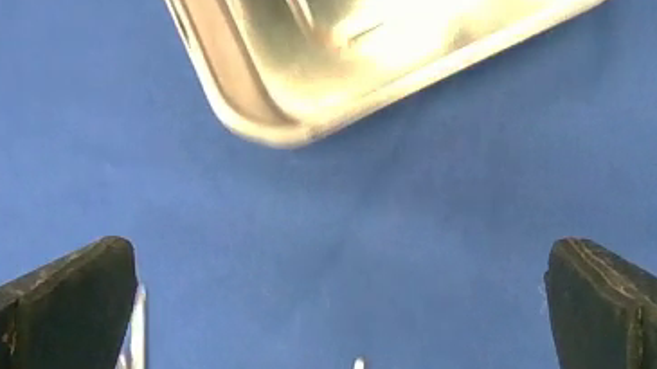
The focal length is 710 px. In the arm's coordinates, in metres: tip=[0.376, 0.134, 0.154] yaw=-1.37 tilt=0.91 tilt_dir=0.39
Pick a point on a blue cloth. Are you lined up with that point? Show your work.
Blue cloth: pixel (6, 110)
Going straight down, the gripper lands at: (424, 216)
Offset right in the picture ≈ -0.185 m
Offset up in the picture ≈ 0.045 m
Picture right, in the arm's axes = (cos(yaw), sin(yaw)) = (cos(-1.37), sin(-1.37)) = (0.199, -0.980)
Picture up, in the arm's axes = (-sin(yaw), cos(yaw)) = (0.980, 0.199)
Move = offset right × picture right + offset up × picture up = -0.185 × (0.199, -0.980) + 0.045 × (0.980, 0.199) = (0.007, 0.190) m
Goal = tip + move = (0.376, 0.134) + (0.007, 0.190) = (0.383, 0.324) m
Length of the move = √(0.007² + 0.190²) = 0.190 m
Lined up (within 0.02 m)? 0.190 ≥ 0.02, so no
